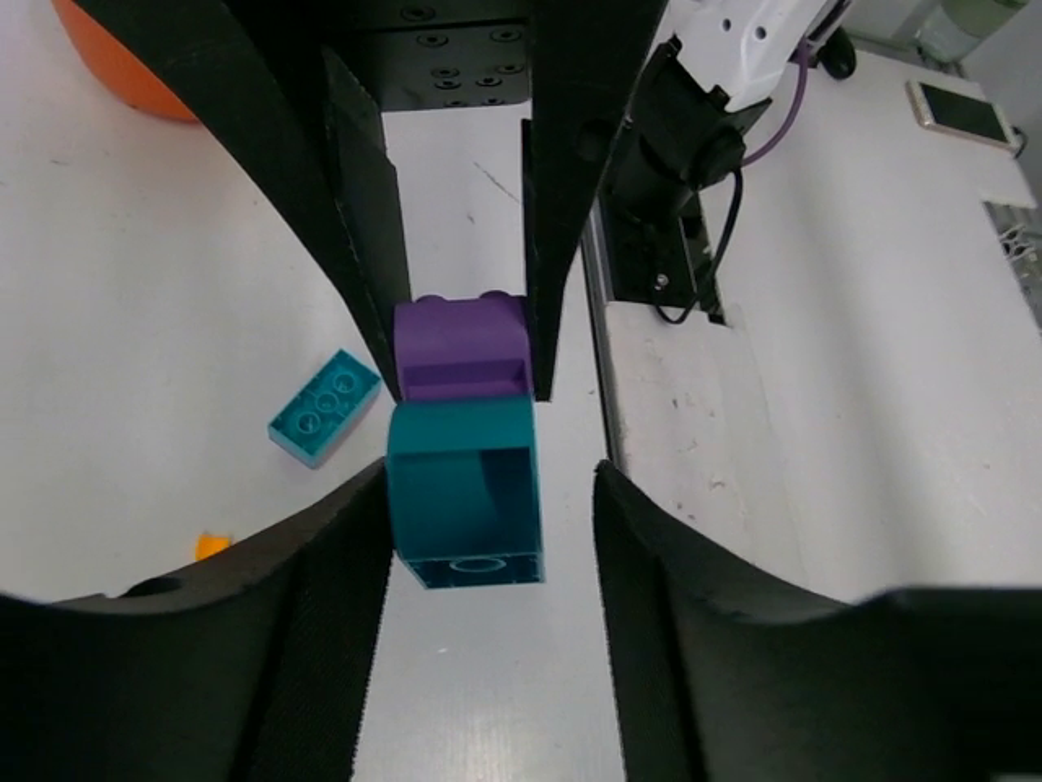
From the camera's view, to catch the teal curved lego at (461, 456) before it topples sideways into the phone, put the support on its right or left side? right
Does dragging the phone rightward take it away from the middle of the image? yes
Does the phone fail to be nearer the camera than the purple brick at (458, 349)? yes
First claim: the phone is nearer the camera than the teal curved lego at (461, 456). Second claim: the teal curved lego at (461, 456) is nearer the camera than the phone. Which is true, the second claim or the first claim? the second claim
Discarding the one that sits lower in the picture, which of the teal curved lego at (461, 456) or the phone is kept? the phone
